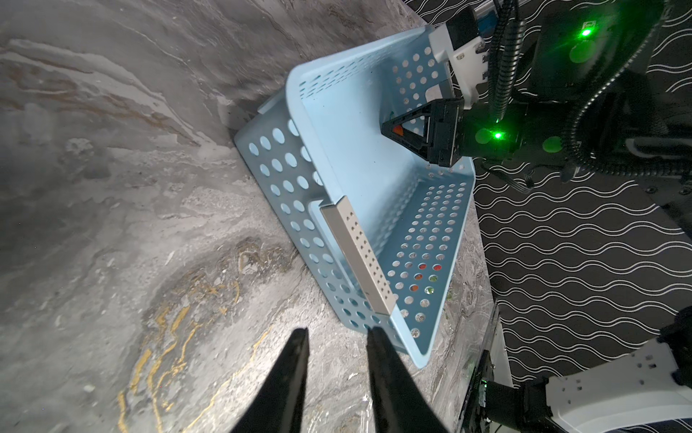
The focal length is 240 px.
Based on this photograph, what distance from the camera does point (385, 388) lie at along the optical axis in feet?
0.23

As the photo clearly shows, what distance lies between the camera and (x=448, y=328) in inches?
17.19

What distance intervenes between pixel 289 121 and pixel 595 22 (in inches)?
8.80

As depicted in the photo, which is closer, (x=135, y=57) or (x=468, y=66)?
(x=135, y=57)

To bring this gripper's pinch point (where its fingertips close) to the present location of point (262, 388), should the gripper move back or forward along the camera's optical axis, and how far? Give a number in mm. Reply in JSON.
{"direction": "back", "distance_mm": 28}

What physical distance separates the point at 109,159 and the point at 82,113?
0.075ft

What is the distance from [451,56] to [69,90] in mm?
319

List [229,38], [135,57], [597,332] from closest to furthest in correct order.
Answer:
[135,57]
[229,38]
[597,332]

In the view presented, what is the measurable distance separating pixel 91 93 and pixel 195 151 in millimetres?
52

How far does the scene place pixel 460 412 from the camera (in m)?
0.43

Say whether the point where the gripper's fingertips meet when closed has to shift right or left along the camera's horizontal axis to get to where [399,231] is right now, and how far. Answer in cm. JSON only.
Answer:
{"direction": "right", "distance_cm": 7.8}

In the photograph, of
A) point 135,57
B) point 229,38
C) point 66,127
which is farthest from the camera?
point 229,38

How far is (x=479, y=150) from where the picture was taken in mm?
286

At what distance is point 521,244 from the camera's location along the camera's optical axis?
26.58 inches

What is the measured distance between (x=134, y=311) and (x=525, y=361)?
3.164ft

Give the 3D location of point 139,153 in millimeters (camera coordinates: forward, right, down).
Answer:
(136, -113, -28)

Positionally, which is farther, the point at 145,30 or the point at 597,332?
the point at 597,332

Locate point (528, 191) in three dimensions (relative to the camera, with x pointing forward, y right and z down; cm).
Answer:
(64.2, 49.9, -3.7)

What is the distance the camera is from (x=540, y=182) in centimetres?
62.2

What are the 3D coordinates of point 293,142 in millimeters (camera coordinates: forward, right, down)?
(137, -27, -34)

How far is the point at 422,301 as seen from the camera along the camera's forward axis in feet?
0.74

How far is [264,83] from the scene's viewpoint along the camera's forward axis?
0.20 meters

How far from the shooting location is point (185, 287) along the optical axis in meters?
0.14

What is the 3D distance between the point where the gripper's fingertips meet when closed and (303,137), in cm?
8.6

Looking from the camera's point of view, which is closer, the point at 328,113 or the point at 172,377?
the point at 172,377

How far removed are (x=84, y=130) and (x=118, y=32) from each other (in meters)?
0.06

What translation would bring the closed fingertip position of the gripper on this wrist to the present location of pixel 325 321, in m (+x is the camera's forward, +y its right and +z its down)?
(0.129, -0.015, 0.049)
